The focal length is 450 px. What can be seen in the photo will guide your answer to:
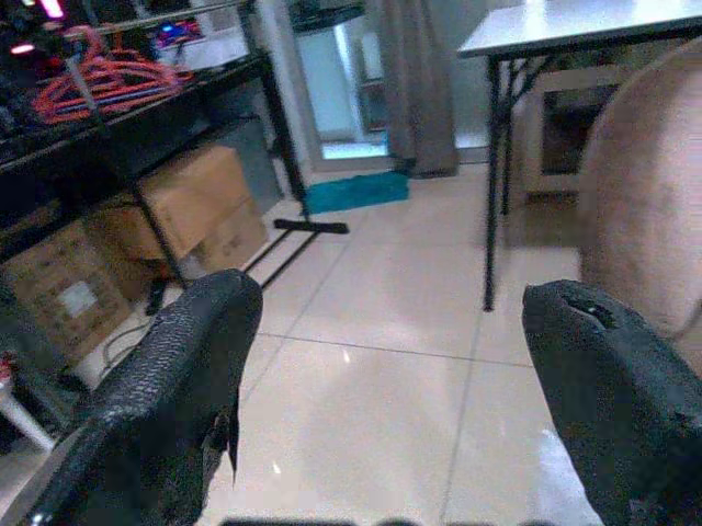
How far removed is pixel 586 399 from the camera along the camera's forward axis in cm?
7.6

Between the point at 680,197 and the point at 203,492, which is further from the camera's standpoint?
the point at 680,197

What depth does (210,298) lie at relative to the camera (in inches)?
3.06

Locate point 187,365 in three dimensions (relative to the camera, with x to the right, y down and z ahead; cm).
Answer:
(-2.5, 1.5, 6.5)

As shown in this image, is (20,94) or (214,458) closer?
(214,458)

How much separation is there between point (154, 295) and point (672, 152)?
1.482 meters

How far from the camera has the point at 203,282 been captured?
8.7 centimetres

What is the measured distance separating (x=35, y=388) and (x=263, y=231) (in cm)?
89.6

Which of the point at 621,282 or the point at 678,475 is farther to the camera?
the point at 621,282

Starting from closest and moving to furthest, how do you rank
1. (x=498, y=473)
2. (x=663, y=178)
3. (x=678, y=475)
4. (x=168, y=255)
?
1. (x=678, y=475)
2. (x=663, y=178)
3. (x=498, y=473)
4. (x=168, y=255)

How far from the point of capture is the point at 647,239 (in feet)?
1.790

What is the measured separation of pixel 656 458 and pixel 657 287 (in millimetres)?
598

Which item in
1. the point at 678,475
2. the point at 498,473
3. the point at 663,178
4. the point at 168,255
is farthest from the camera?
the point at 168,255

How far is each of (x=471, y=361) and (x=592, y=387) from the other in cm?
108.5

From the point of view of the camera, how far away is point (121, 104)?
1.071 meters

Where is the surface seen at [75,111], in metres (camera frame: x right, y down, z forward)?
(-0.665, -0.359, 1.057)

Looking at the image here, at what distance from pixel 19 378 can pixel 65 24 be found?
806 millimetres

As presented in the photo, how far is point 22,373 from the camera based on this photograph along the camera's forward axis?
99.3cm

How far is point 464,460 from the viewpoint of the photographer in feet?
2.996

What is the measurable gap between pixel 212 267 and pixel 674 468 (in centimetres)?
154.8

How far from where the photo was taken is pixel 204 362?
0.069 m

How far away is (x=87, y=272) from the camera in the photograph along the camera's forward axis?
4.474 ft

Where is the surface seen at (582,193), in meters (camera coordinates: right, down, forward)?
(0.298, -0.092, 0.594)
